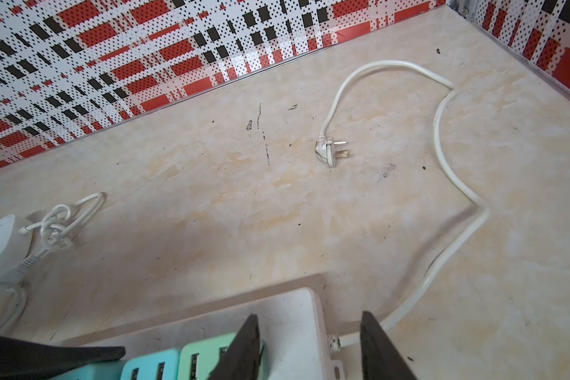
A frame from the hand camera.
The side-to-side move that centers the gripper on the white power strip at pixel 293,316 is 0.010 m left.
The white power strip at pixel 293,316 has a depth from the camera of 0.182 m.
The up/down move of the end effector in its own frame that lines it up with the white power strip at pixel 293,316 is 0.071 m down.
